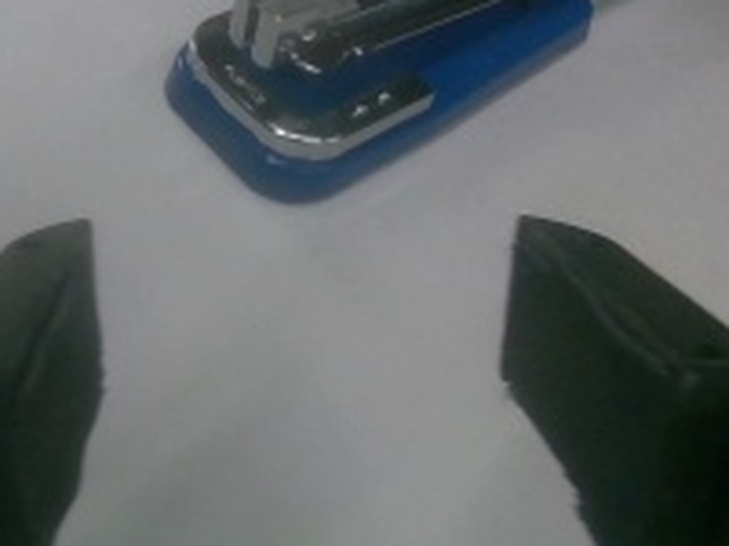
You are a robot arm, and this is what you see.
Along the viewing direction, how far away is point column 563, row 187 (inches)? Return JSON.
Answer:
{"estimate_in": 8.5}
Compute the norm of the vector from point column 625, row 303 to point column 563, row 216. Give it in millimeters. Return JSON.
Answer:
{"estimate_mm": 127}
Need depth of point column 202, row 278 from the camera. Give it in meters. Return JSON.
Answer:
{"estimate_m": 0.170}
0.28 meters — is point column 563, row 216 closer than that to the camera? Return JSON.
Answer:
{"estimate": true}
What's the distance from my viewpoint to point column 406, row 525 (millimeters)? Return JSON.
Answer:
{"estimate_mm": 151}
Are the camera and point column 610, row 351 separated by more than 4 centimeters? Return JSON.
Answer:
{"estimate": true}
